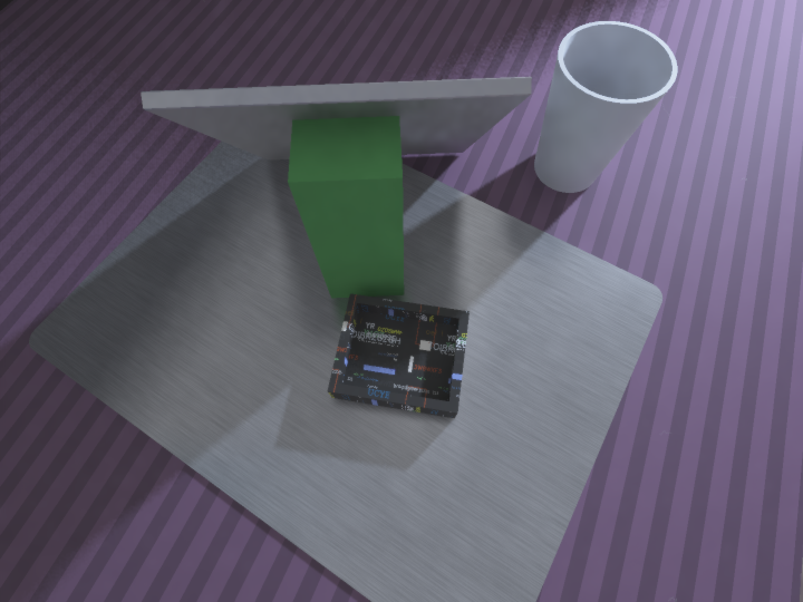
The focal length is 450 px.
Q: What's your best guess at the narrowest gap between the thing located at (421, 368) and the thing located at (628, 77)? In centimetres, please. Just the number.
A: 13.4
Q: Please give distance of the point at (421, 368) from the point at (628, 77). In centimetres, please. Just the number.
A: 24.6
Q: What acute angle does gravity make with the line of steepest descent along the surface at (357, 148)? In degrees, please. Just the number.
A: 90
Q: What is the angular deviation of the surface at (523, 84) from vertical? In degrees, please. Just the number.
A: 56
